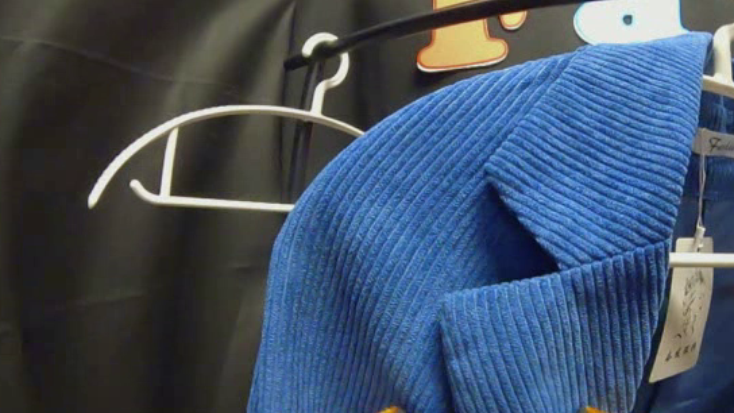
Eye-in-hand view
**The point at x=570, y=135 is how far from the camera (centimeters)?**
13.3

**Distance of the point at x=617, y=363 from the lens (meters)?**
0.113

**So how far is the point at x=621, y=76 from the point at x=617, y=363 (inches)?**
4.7

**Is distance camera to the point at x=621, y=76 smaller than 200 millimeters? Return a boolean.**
True

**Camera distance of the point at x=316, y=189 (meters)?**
0.153

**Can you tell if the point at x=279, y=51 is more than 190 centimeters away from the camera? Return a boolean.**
False

